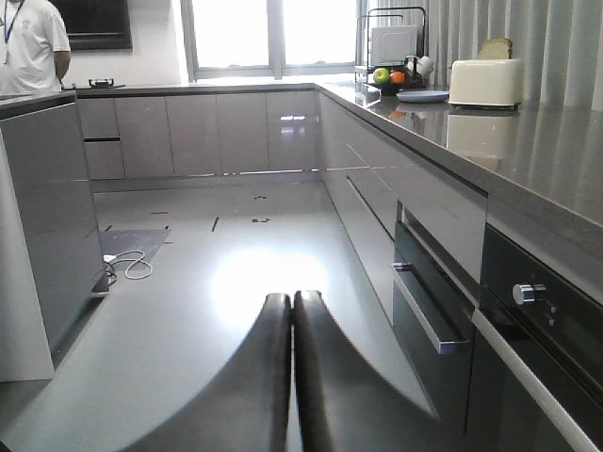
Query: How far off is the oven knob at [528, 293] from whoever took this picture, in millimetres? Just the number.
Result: 691
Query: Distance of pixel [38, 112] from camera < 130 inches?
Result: yes
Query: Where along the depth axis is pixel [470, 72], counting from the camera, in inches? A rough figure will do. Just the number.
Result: 61
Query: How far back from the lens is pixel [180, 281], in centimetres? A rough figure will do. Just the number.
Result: 228
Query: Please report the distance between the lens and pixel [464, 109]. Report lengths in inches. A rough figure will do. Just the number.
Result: 62
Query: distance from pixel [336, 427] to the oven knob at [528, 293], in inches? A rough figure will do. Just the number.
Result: 28
